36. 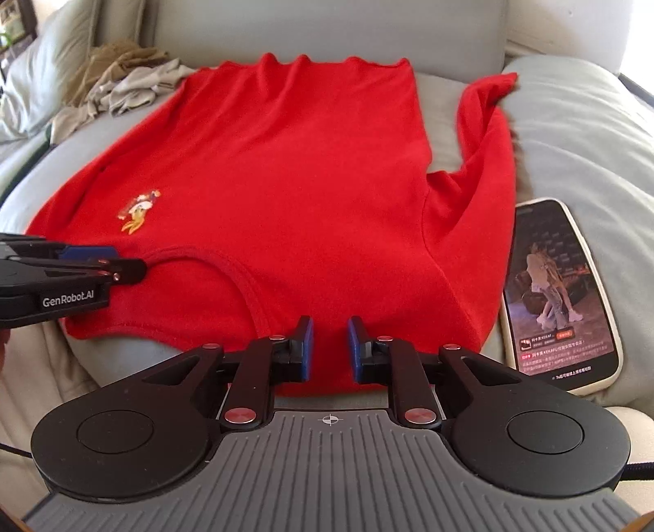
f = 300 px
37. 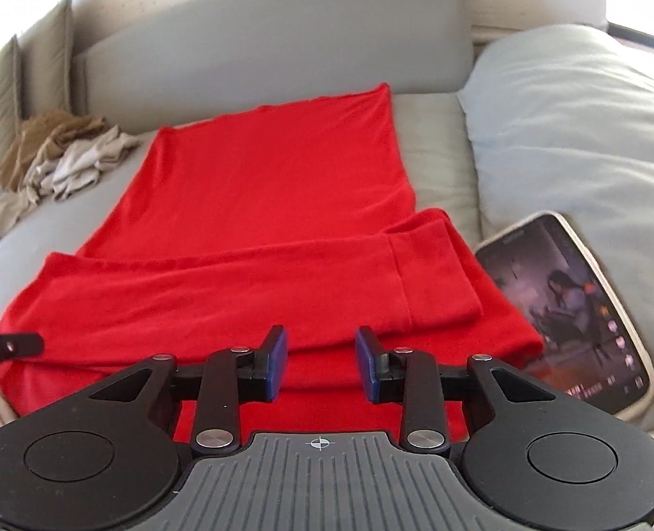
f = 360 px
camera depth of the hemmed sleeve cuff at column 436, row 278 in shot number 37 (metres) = 0.215
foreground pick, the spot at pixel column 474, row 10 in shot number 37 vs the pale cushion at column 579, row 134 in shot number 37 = pale cushion at column 579, row 134 in shot number 37
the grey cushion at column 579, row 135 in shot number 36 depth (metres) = 0.244
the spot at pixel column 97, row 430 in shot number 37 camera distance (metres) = 0.054
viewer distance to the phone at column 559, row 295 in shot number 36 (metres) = 0.177
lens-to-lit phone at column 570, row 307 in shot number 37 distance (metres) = 0.183
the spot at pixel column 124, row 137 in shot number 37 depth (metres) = 0.555
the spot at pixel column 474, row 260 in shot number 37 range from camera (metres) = 0.228
